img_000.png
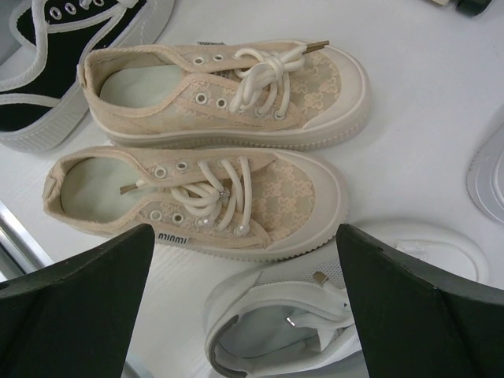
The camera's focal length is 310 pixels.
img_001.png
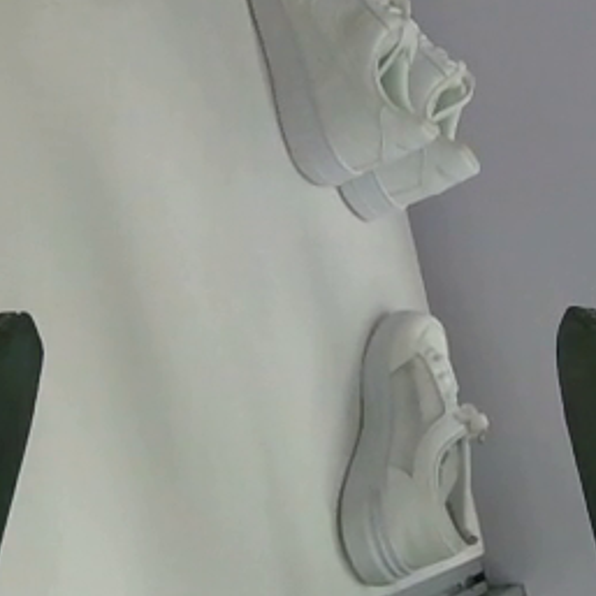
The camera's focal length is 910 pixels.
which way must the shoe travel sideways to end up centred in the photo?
left
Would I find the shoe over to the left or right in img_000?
left
